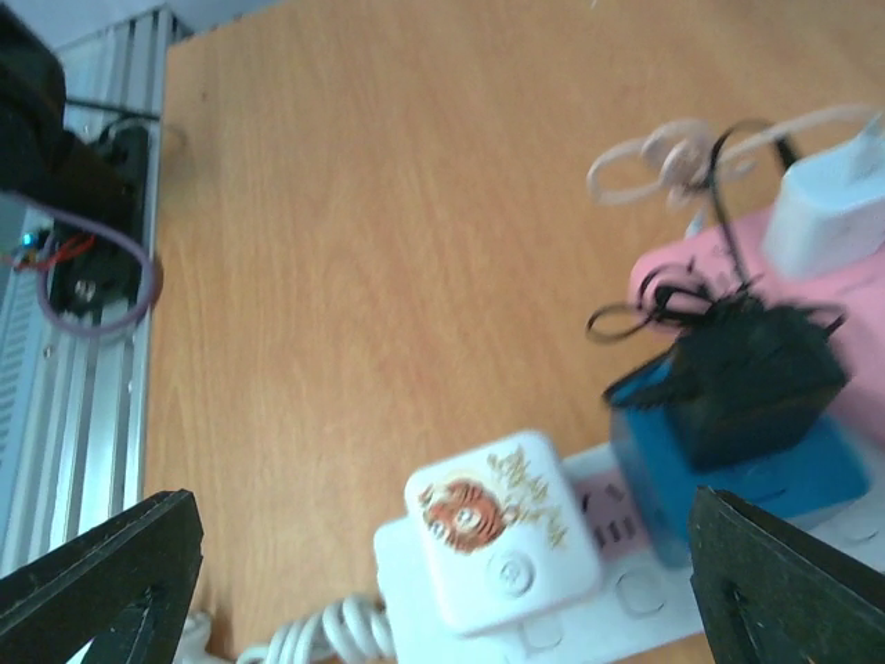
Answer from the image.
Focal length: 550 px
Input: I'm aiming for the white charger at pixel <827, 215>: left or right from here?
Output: right
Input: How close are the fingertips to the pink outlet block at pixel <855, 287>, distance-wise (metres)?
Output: 0.213 metres
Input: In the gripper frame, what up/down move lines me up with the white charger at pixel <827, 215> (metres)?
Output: up 0.024 metres
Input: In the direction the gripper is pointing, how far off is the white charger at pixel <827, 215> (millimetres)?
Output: 121 millimetres
